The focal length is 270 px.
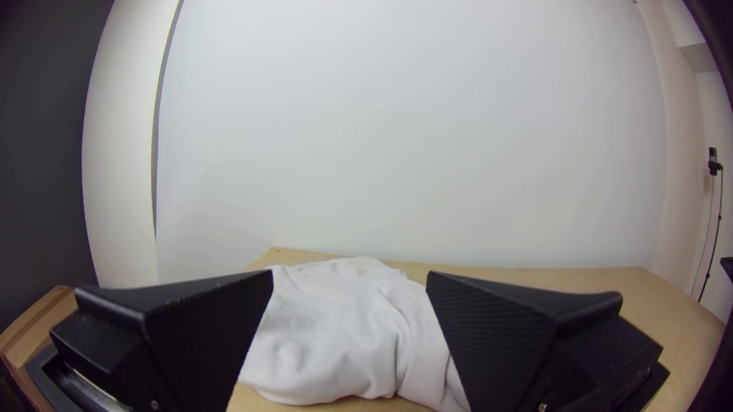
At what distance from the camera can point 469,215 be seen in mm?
552

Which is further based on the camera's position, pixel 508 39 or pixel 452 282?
pixel 508 39

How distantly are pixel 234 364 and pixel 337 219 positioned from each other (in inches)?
19.98

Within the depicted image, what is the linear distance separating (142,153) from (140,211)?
0.186m

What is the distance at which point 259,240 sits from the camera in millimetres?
601

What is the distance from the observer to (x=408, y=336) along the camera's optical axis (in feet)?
0.692

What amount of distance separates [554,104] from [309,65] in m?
0.614

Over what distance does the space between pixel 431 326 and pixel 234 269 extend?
548 mm

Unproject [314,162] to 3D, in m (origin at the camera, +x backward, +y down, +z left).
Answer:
(-0.560, -0.101, 0.076)

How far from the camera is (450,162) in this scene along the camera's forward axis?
1.756 feet

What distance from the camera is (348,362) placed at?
0.184 metres

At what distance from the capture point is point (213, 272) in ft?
2.076

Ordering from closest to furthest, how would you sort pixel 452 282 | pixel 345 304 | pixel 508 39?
pixel 452 282 → pixel 345 304 → pixel 508 39

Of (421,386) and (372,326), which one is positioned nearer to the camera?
(421,386)

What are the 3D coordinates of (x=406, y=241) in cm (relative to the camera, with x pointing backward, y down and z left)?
(-57.3, 7.2, -12.5)

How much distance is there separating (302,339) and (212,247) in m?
0.502

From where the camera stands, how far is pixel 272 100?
21.42 inches

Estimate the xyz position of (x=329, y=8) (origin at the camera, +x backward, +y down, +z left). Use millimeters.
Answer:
(-487, -472, 48)

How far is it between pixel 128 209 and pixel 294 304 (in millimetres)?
743

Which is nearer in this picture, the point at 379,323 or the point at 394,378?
the point at 394,378

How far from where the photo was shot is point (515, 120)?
50.2 cm

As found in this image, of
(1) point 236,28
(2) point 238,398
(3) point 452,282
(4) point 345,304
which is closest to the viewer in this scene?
(3) point 452,282

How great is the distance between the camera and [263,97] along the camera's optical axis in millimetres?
545
